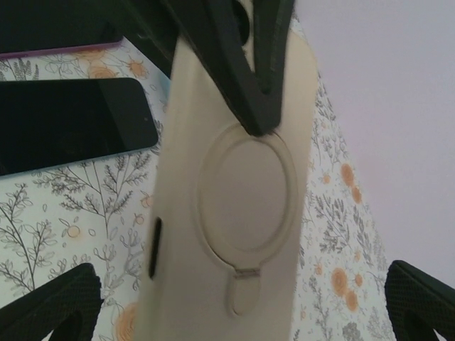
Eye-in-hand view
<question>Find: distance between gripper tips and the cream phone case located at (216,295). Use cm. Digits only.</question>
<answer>1.9</answer>
